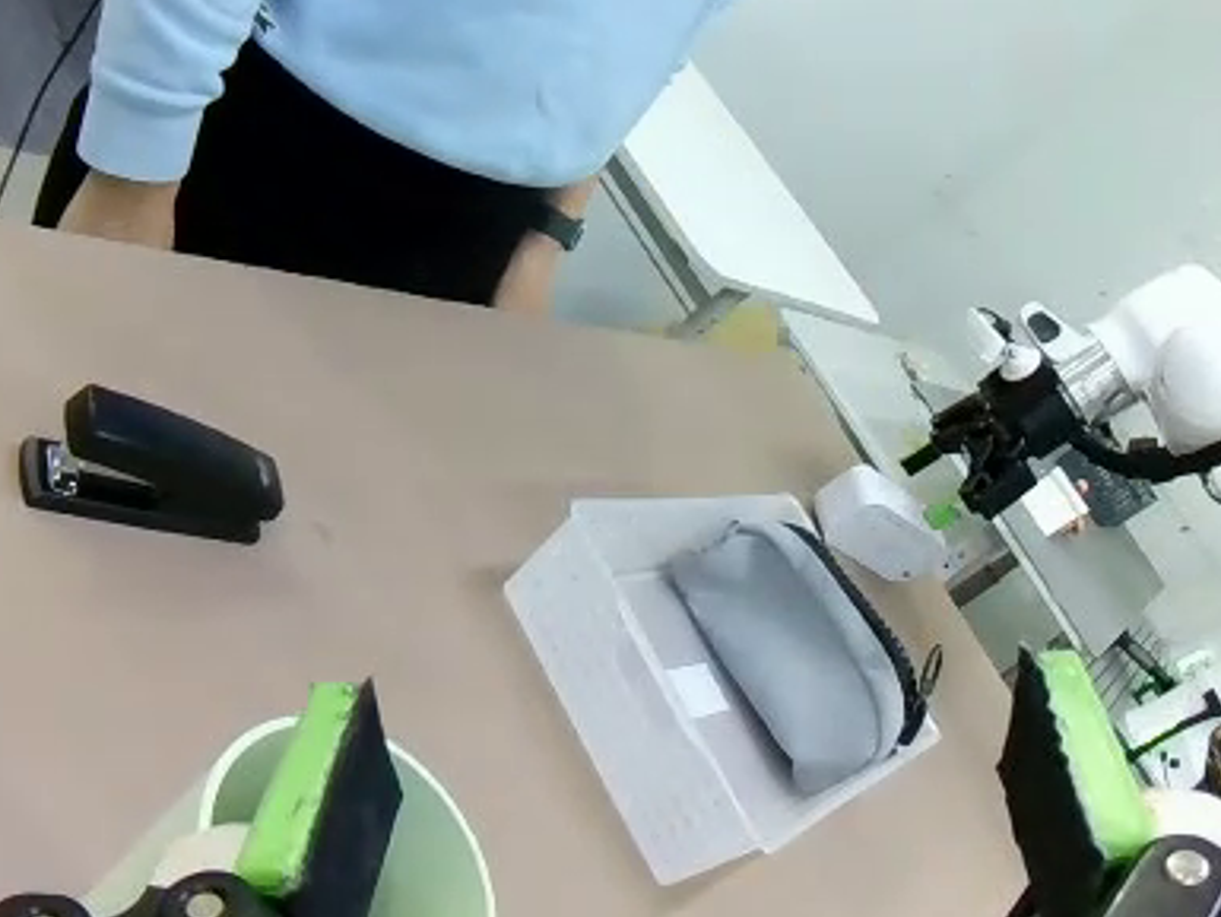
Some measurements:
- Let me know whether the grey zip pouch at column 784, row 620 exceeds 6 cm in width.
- yep
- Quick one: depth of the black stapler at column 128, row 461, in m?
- It's 0.444 m away.
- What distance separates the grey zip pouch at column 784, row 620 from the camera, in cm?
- The grey zip pouch at column 784, row 620 sits about 74.5 cm away.
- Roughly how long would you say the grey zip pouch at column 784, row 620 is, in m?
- around 0.178 m
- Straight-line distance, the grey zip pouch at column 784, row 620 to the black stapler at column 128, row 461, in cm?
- Somewhere around 45.5 cm.
